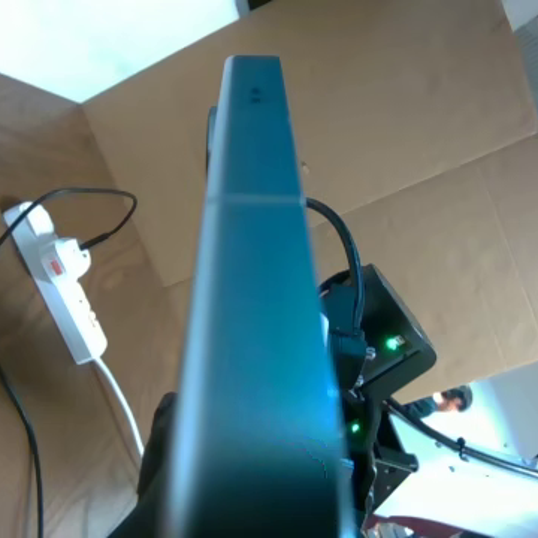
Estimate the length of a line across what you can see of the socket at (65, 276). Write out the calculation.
True span ~ 19.8 cm
Endpoints: (33, 211), (104, 352)
Apparent span = sqrt((104 - 33)**2 + (352 - 211)**2) = 158 px
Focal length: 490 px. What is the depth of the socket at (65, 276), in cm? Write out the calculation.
Depth = focal length * true span / apparent span = 490 * 19.8 / 158 = 61.4 cm
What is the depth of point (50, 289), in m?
0.59
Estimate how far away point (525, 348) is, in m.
0.93
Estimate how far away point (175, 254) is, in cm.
101.8
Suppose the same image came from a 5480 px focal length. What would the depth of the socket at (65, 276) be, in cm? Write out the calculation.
Depth = focal length * true span / apparent span = 5480 * 19.8 / 158 = 686.7 cm
